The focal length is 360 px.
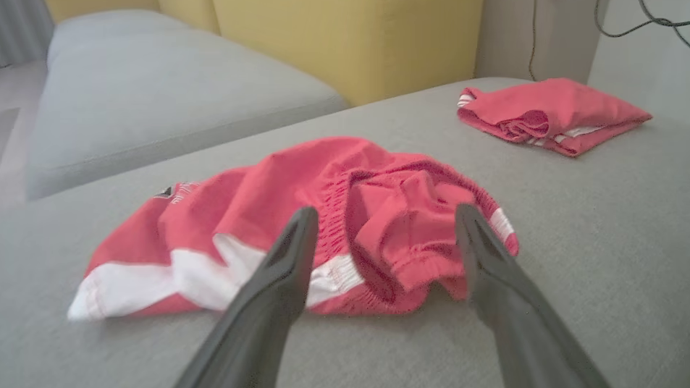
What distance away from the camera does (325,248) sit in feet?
0.75

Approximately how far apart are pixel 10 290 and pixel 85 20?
2208 millimetres

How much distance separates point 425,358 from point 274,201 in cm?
14.0

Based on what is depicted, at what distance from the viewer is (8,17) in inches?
106.91

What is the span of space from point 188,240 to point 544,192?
0.985 feet

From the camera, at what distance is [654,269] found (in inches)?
9.94

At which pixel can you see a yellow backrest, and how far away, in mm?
[347,3], 707 mm

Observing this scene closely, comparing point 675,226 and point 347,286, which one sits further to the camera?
point 675,226

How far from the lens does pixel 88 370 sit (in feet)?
0.69

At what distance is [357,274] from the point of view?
210 millimetres

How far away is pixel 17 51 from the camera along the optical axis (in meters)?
2.83

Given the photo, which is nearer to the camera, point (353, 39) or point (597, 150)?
point (597, 150)

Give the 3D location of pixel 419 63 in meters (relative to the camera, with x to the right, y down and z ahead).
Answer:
(0.156, -0.274, 0.723)

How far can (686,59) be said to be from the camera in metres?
0.61

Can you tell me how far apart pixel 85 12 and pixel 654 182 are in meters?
2.95

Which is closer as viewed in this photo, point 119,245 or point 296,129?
point 119,245

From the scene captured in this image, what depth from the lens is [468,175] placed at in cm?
34.3

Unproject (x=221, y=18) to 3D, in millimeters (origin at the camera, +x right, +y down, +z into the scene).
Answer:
(-487, -699, 1436)
